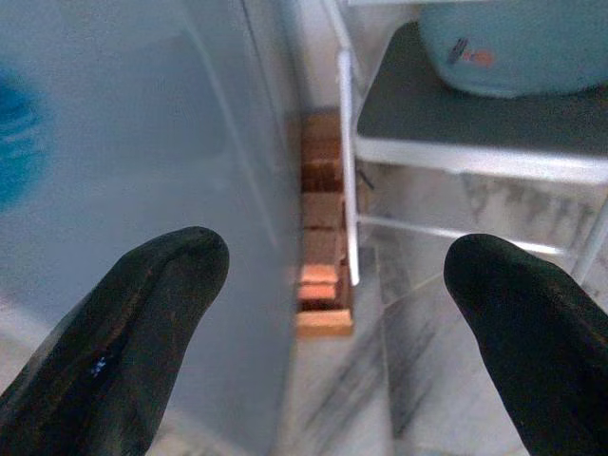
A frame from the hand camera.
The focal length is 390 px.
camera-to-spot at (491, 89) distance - 54.6 cm
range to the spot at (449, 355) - 73.0 cm
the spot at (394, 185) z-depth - 98.3 cm
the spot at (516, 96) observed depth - 55.0 cm
